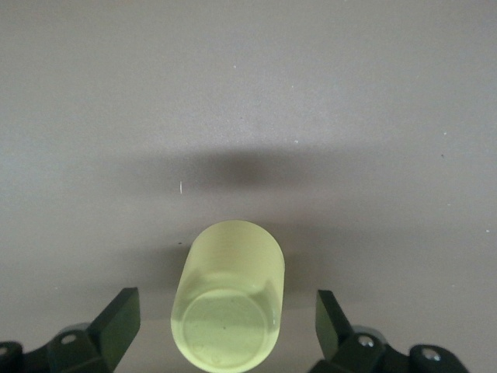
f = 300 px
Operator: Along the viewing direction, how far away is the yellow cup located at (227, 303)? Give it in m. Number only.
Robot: 0.147
